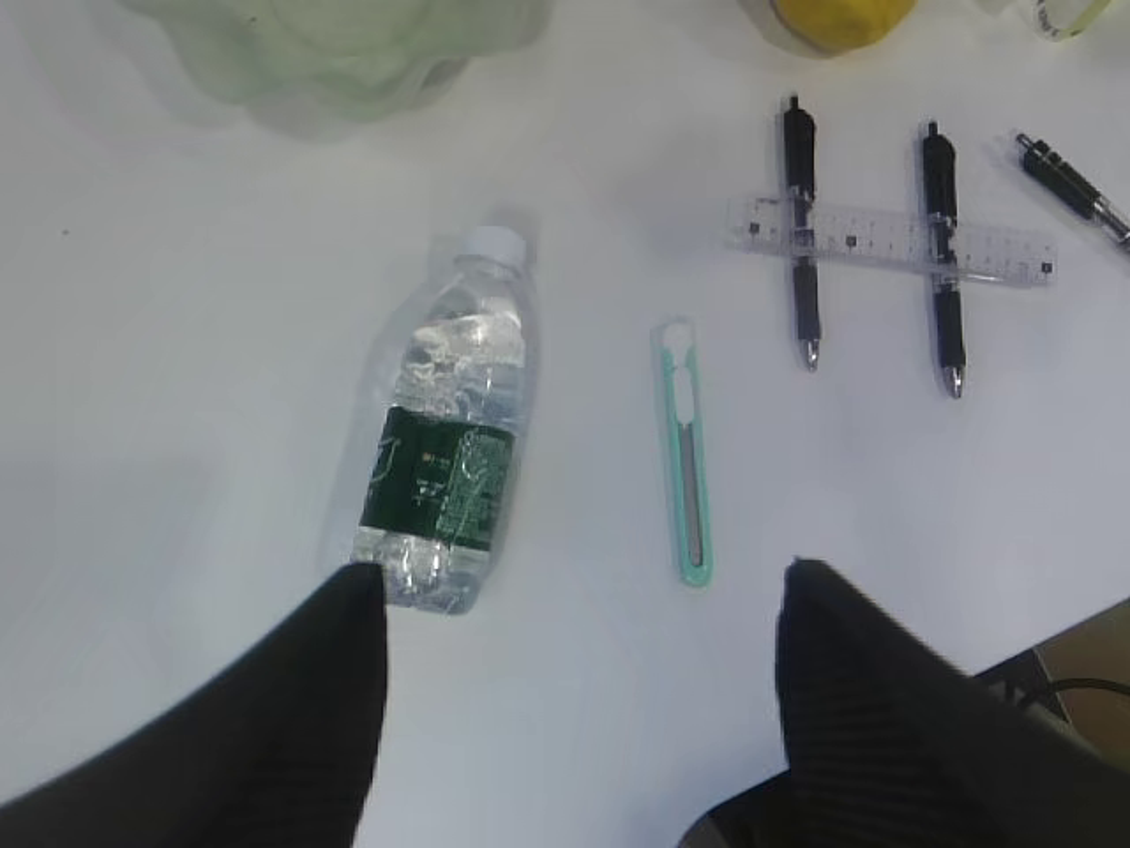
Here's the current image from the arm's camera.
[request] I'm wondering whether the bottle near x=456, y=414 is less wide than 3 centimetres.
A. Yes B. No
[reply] B
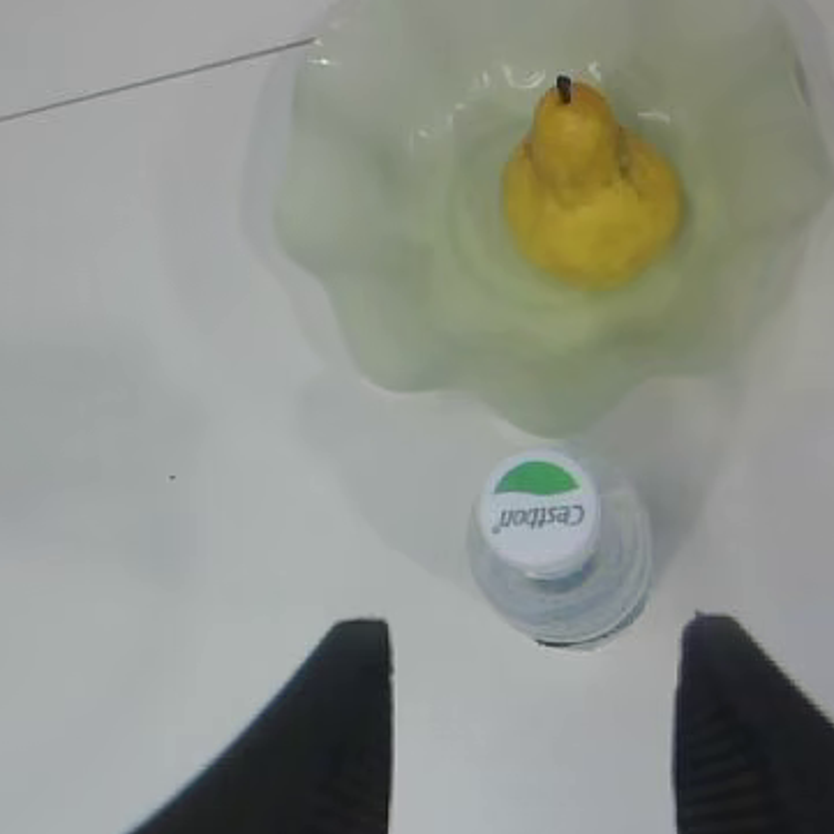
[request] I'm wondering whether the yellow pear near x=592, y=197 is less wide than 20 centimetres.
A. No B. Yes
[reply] B
